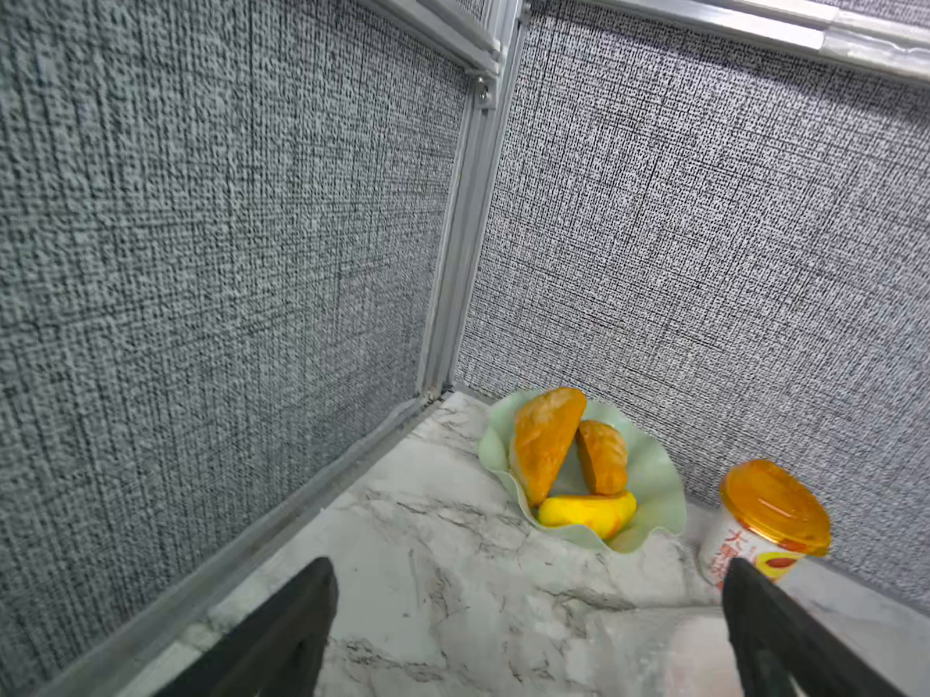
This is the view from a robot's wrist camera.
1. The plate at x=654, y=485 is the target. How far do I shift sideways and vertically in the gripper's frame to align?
right: 155 mm; down: 236 mm
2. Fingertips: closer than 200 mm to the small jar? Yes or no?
no
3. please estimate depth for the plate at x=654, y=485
440 mm
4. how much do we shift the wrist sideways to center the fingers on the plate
right: 155 mm
